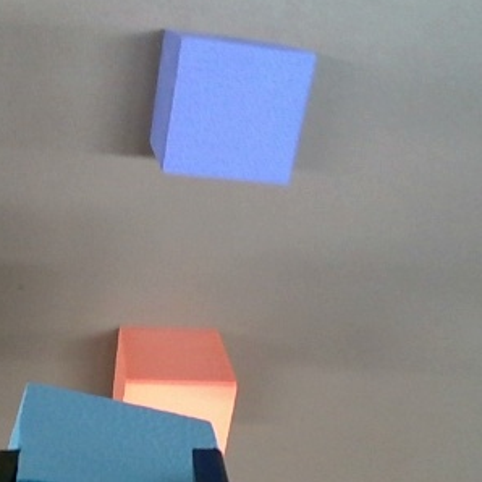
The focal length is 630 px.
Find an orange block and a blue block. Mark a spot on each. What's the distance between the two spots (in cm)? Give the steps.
Orange block: pixel (172, 371), depth ~ 34.5 cm
Blue block: pixel (230, 105), depth ~ 27.1 cm
Gap across the image ~ 13.1 cm
Depth gap = 34.5 - 27.1 = 7.4 cm
Distance = sqrt(gap across the image**2 + depth gap**2) = sqrt(13.1**2 + 7.4**2) = 15.0 cm
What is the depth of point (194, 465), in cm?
14.8
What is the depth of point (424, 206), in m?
0.366
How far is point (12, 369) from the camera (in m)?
0.385
